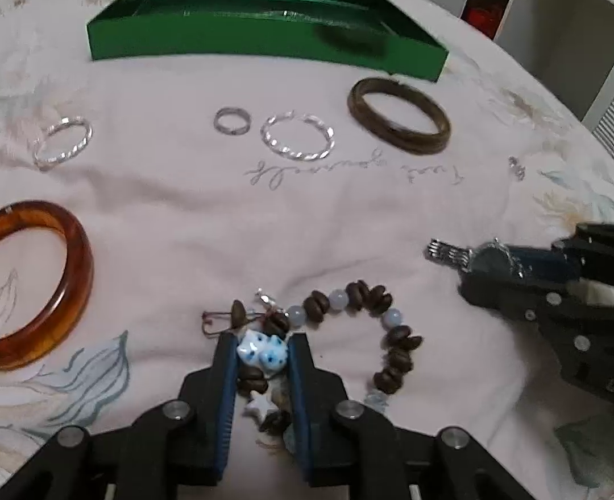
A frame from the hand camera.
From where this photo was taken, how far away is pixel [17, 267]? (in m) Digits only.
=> 0.106
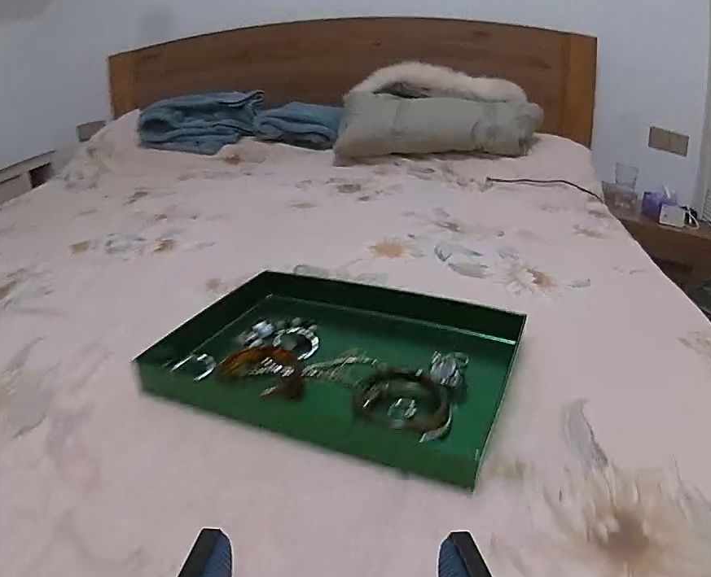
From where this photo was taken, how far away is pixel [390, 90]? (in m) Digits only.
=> 1.430
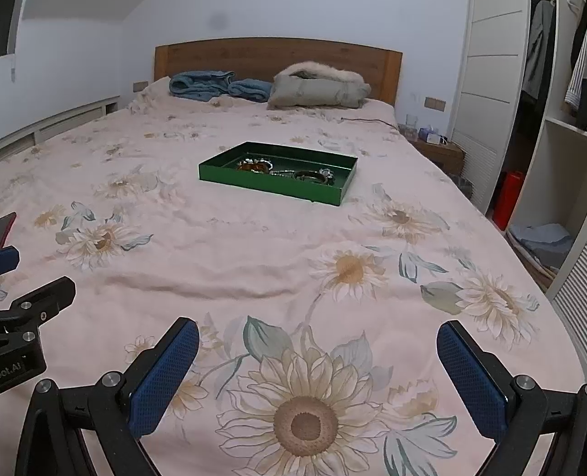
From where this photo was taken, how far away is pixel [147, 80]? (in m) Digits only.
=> 1.860
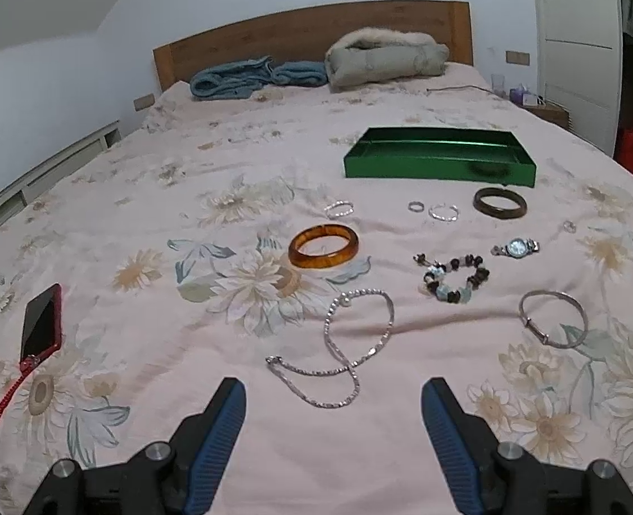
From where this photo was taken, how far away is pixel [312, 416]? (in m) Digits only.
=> 0.215
